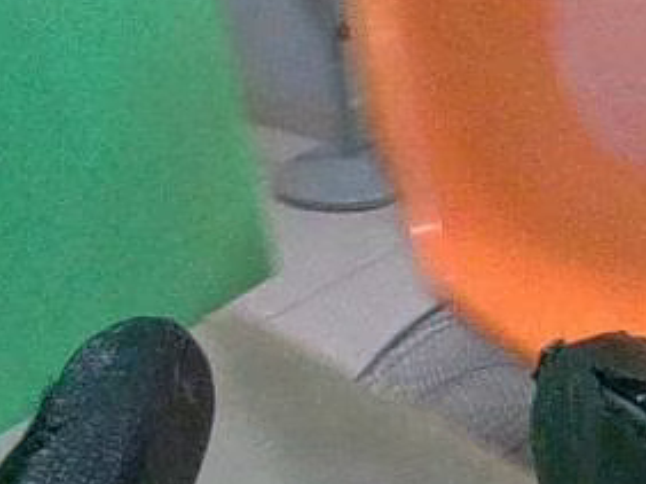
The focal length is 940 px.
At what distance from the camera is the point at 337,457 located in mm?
360

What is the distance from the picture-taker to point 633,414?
0.077 meters

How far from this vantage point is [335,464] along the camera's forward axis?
1.173ft

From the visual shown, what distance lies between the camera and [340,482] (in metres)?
0.348

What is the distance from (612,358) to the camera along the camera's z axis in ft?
0.284

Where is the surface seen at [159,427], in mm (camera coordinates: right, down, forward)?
(-13, 15, 74)

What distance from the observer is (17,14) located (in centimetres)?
35.3

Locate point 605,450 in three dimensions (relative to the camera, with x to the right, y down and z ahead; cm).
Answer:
(2.4, 1.8, 8.0)

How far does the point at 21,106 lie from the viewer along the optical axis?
0.363m

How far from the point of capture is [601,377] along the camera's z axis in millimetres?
84

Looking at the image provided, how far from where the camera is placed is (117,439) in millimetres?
71
